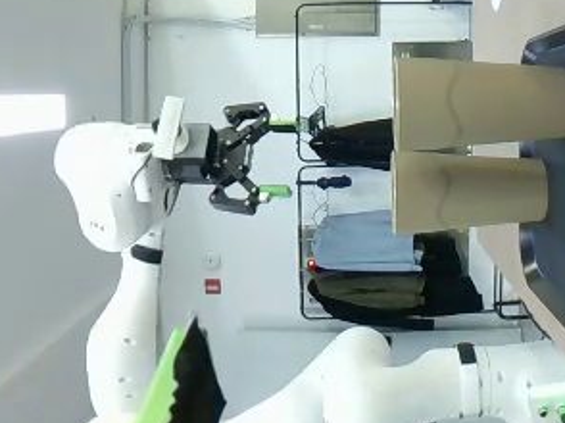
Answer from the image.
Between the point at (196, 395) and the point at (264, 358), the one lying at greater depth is the point at (264, 358).
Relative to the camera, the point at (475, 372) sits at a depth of 0.98 meters.
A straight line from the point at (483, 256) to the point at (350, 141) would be 1.09 meters long.
